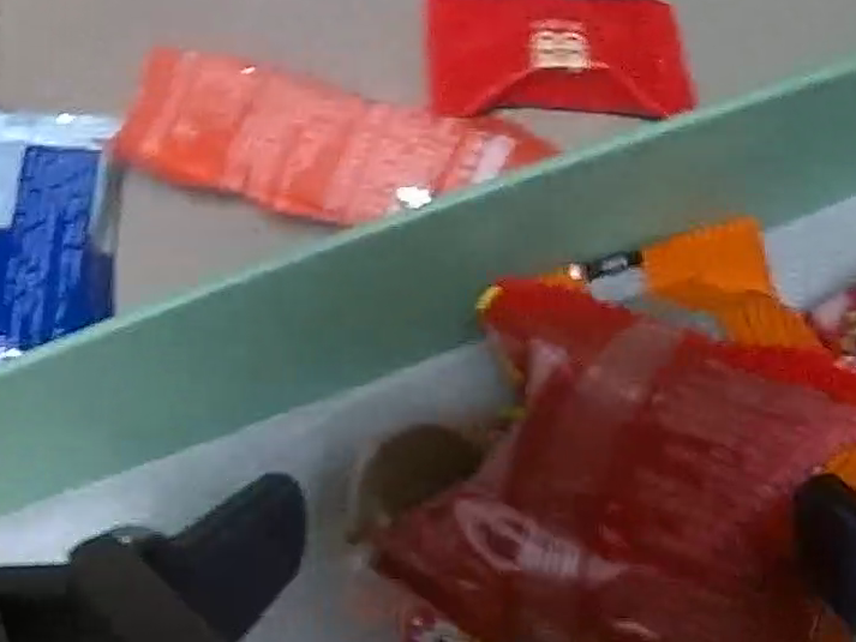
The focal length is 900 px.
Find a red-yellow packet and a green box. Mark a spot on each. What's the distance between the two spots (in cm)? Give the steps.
Red-yellow packet: pixel (291, 143), depth ≈ 22.6 cm
Green box: pixel (351, 306), depth ≈ 18.0 cm
Gap across the image ≈ 4.9 cm
Depth gap = 22.6 - 18.0 = 4.6 cm
Total distance = √(gap across the image² + depth gap²) = √(4.9² + 4.6²) = 6.7 cm
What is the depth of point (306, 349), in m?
0.185
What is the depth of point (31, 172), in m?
0.213
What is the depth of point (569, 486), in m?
0.145
